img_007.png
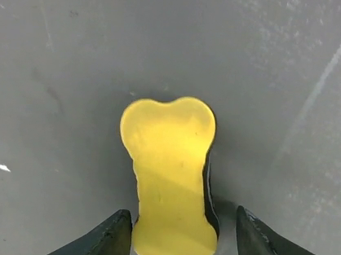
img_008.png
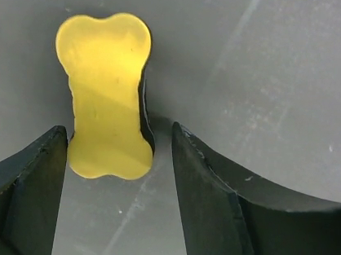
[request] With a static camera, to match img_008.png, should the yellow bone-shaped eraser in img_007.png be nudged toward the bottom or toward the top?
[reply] toward the top
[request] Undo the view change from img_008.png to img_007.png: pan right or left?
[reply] right
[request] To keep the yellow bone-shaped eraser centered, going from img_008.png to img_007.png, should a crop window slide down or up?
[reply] down
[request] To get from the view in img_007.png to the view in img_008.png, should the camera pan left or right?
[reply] right
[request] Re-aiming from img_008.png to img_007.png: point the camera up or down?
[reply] up
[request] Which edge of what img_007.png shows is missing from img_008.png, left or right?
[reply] left
